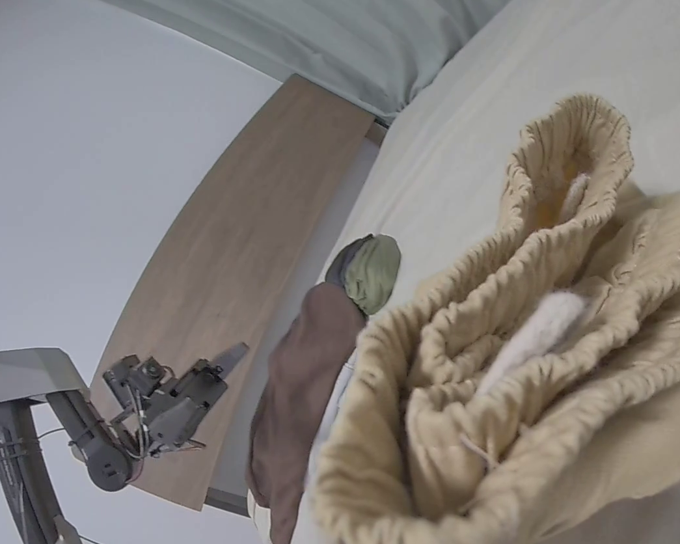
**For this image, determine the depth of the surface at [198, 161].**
The surface at [198, 161] is at a depth of 3.8 ft.

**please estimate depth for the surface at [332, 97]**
The photo places the surface at [332, 97] at a depth of 4.4 ft.

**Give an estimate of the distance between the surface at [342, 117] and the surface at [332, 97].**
Taking depth into account, the surface at [342, 117] and the surface at [332, 97] are 0.3 ft apart.

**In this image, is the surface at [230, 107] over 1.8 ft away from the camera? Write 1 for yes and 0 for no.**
1

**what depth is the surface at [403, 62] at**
Looking through the camera, the surface at [403, 62] is about 3.7 ft away.

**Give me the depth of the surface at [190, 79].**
The estimated depth of the surface at [190, 79] from the camera is 4.2 ft.

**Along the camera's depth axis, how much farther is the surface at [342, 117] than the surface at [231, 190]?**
Relative to the surface at [231, 190], the surface at [342, 117] is further back by 0.7 ft.

